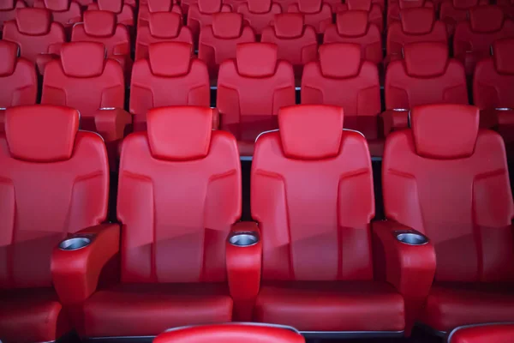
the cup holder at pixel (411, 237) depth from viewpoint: 2.29 m
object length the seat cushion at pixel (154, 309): 0.47 m
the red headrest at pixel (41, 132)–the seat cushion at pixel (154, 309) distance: 0.79 m
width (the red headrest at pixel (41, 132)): 0.26 m
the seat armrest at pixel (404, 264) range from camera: 2.18 m
